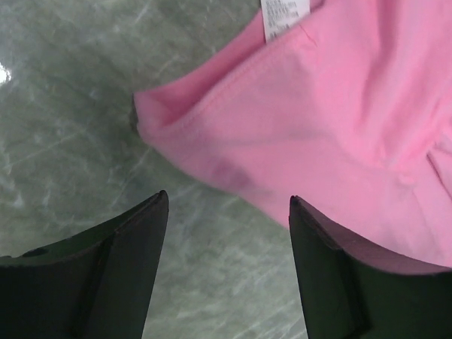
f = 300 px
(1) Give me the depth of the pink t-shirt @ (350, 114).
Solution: It's roughly 225 mm from the lens.
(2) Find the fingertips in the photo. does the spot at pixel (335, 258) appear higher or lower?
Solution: In the photo, the spot at pixel (335, 258) appears lower than the fingertips.
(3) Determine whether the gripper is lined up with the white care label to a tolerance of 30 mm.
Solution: No
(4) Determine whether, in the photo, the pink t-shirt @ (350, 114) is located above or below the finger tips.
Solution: In the photo, the pink t-shirt @ (350, 114) is above the finger tips.
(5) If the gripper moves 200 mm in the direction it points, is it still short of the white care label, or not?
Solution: No
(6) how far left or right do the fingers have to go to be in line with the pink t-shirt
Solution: It comes to 89 mm right.
